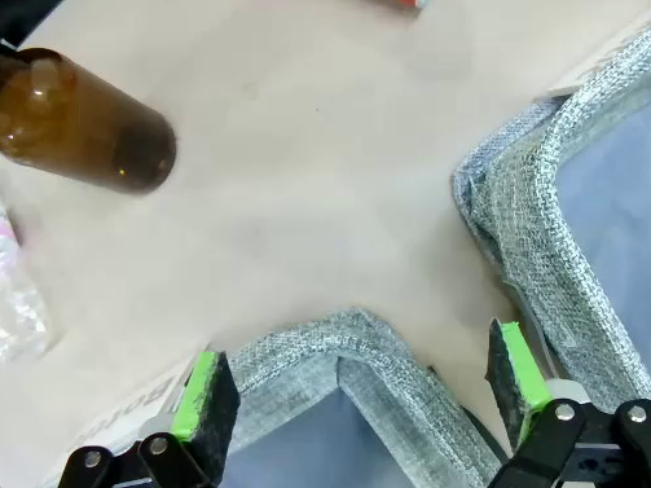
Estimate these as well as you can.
1. Please tell me the depth of the spot at 7,269 as seen from the camera. Use a full sentence.
Looking through the camera, the spot at 7,269 is about 30.0 centimeters away.
2. Would the spot at 132,266 be more than 18 centimeters from the camera in this shot? Reply YES or NO.
YES.
3. how far apart the spot at 136,193 and the spot at 87,388
Use a full sentence.
The spot at 136,193 and the spot at 87,388 are 13.8 centimeters apart.
4. If I'm looking through this camera, how far away is the spot at 209,23? Tell me briefly.
The camera depth at the spot at 209,23 is 27.8 centimeters.
5. In three-dimensional space, how far apart are the spot at 132,266 and the spot at 33,454? Use a full sentence.
Measured point to point, the spot at 132,266 and the spot at 33,454 are 18.6 centimeters apart.
